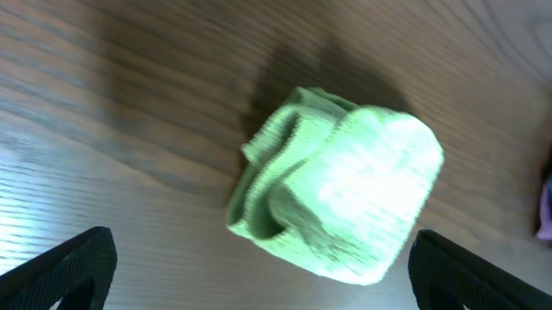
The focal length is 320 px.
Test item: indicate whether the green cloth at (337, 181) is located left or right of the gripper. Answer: Right.
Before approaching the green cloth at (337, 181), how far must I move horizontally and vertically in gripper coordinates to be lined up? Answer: 0.050 m to the right; 0.045 m down.
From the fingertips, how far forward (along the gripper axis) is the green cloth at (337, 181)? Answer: Approx. 0.098 m.
